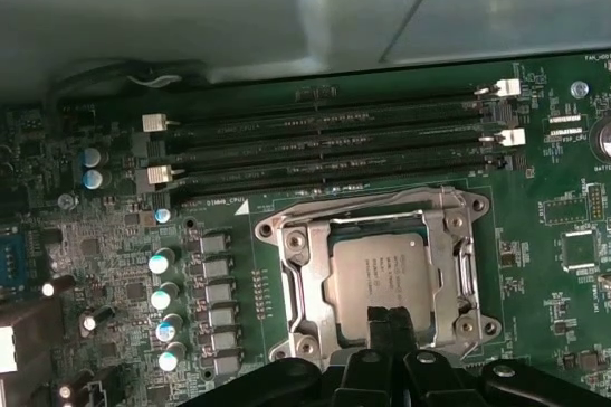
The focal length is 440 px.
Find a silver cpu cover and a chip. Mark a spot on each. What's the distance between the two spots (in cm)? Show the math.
Silver cpu cover: pixel (333, 278), depth ≈ 18.6 cm
Chip: pixel (378, 270), depth ≈ 18.6 cm
Offset in the image plane ≈ 1.9 cm
Depth offset = 18.6 - 18.6 = 0.0 cm
Distance = √(offset in the image plane² + depth offset²) = √(1.9² + 0.0²) = 1.9 cm
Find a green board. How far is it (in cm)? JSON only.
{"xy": [574, 217], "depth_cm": 20.0}
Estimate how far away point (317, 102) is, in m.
0.191
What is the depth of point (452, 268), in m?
0.189
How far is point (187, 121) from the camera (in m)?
0.188
